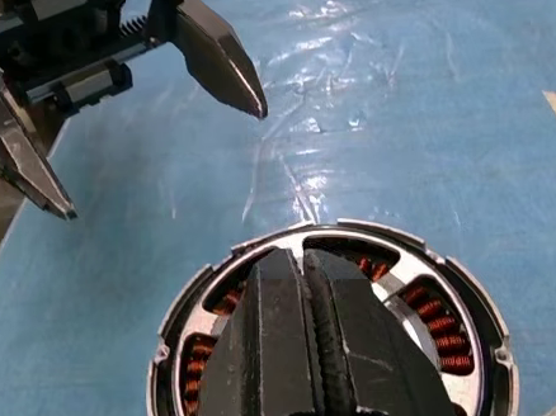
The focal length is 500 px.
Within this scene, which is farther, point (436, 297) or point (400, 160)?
point (400, 160)

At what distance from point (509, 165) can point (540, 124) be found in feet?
0.112

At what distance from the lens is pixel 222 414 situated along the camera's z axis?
0.061 m

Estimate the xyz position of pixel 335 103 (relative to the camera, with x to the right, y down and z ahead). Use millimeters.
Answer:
(32, -58, 283)

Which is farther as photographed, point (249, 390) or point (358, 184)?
point (358, 184)

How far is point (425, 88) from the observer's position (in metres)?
0.280

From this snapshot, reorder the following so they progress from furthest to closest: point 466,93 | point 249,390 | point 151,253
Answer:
1. point 466,93
2. point 151,253
3. point 249,390

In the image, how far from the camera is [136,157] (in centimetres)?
27.5

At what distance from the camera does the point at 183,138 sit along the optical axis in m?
0.282

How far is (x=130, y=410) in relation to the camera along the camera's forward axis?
0.167m

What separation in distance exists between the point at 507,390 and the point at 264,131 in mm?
182

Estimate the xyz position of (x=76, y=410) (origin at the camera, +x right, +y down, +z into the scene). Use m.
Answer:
(-0.071, 0.072, 0.170)

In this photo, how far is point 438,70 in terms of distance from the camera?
291mm

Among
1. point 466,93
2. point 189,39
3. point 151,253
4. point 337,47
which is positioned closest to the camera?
point 189,39

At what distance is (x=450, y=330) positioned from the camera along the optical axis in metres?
0.133

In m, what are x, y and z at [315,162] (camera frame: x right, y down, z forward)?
(0.018, -0.022, 0.249)

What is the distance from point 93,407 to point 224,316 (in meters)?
0.067

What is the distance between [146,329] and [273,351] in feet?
0.448

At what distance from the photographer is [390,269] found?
0.147 meters

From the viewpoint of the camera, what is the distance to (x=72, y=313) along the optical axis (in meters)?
0.201

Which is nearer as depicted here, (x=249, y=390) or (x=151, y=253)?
(x=249, y=390)

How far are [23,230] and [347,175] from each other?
0.540 ft

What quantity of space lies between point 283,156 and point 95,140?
0.120 meters
